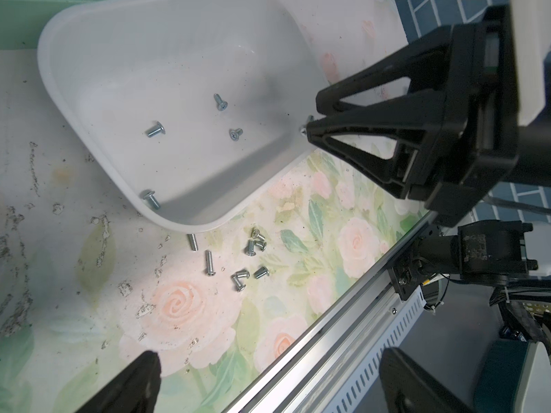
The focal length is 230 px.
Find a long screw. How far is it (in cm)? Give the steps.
Pixel: (208, 263)
Edge pixels: (206, 250), (211, 275)
Apparent size = √((211 - 206)² + (275 - 250)²) = 25 px
Real size ≈ 2.5 cm
Depth = focal length · real size / apparent size = 230 · 2.5 / 25 = 23.0 cm
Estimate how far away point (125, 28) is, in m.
0.179
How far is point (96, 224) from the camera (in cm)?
19.4
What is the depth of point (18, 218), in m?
0.169
